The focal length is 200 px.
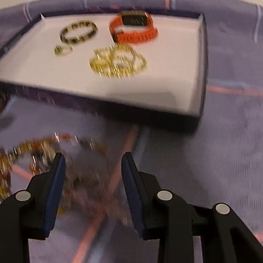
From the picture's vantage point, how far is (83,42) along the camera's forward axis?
26.9cm

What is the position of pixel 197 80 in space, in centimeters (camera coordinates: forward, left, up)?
(20.9, -7.5, 5.4)

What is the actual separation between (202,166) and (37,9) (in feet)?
1.50

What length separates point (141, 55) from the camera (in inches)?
9.35

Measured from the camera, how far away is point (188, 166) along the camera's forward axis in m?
0.16

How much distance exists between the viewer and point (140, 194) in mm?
85

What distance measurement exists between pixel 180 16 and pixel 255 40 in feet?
0.53

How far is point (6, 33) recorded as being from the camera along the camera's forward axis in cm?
35.0

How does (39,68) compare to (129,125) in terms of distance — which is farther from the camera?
(39,68)

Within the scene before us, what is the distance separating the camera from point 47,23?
0.32m

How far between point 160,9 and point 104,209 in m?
0.27

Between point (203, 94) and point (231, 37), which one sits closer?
point (203, 94)

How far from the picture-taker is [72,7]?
1.117 ft

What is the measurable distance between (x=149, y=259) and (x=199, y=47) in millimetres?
243

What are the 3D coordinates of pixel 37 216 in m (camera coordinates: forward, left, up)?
(0.067, 0.035, -0.035)

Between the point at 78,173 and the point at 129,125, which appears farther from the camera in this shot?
the point at 129,125

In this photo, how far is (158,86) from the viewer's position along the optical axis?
21.0cm
